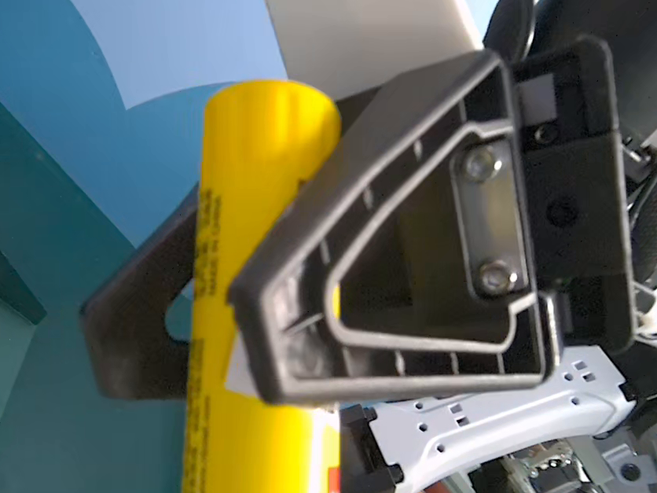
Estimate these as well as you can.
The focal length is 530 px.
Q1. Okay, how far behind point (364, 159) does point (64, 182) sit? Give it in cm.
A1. 40.2

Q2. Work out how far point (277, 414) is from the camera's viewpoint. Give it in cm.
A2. 7.6

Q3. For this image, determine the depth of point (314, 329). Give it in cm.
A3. 7.2

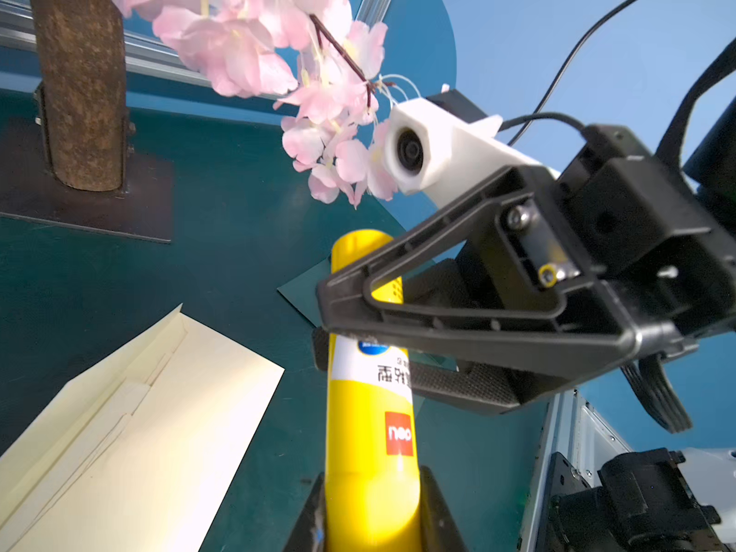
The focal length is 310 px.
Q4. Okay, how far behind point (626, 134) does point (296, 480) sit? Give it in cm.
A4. 13.2

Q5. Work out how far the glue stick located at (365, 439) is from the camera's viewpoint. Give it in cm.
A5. 8.0

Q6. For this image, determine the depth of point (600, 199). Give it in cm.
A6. 9.8

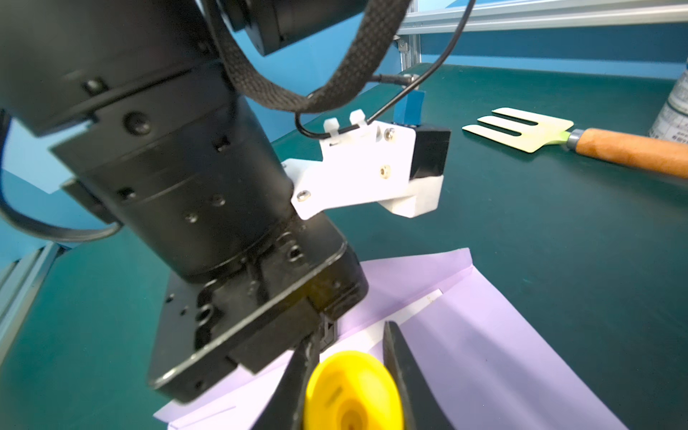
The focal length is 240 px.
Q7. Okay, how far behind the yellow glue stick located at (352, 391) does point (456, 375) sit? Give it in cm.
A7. 6.5

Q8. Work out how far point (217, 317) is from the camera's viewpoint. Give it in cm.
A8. 8.2

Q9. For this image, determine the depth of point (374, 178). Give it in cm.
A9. 10.9

